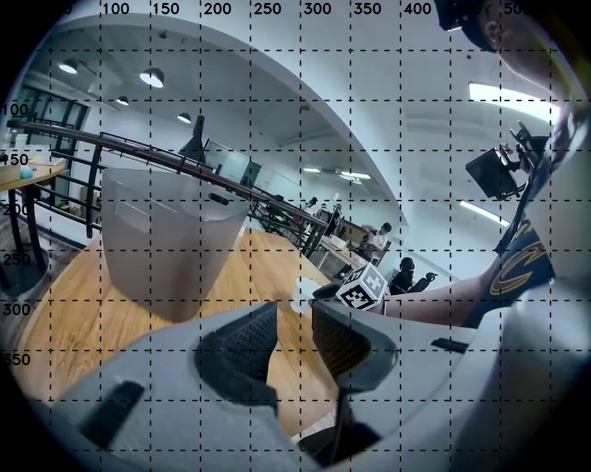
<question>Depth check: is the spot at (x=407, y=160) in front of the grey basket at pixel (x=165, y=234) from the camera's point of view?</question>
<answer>No.</answer>
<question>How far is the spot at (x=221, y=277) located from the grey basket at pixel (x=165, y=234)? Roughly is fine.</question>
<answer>Approximately 29 cm.</answer>
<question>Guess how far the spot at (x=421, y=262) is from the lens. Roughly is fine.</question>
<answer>Approximately 314 cm.</answer>
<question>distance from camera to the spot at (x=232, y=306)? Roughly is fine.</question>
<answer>Approximately 32 cm.</answer>
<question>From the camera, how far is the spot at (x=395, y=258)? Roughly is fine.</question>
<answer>Approximately 377 cm.</answer>
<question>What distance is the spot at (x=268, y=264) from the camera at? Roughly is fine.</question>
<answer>Approximately 61 cm.</answer>
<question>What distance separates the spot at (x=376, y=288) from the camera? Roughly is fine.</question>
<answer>Approximately 25 cm.</answer>
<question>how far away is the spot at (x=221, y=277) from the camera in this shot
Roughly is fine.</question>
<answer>Approximately 40 cm.</answer>
